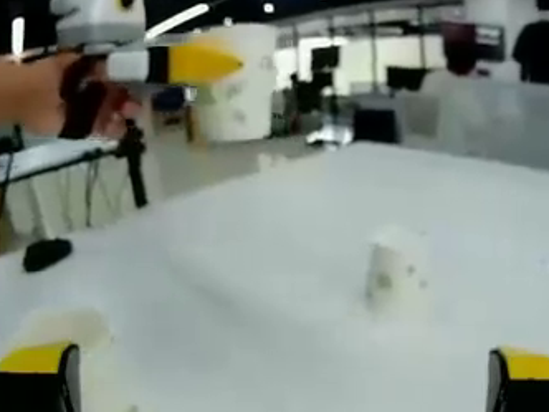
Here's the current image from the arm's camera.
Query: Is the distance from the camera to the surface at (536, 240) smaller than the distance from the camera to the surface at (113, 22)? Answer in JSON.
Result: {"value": false}
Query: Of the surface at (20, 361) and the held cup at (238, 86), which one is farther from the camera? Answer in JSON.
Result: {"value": "held cup at (238, 86)"}
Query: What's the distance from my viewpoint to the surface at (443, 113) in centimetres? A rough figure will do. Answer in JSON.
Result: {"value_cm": 104}
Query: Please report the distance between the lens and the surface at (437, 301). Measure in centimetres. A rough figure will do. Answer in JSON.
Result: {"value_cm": 35}
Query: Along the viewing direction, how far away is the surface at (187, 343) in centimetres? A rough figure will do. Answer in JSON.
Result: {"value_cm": 33}
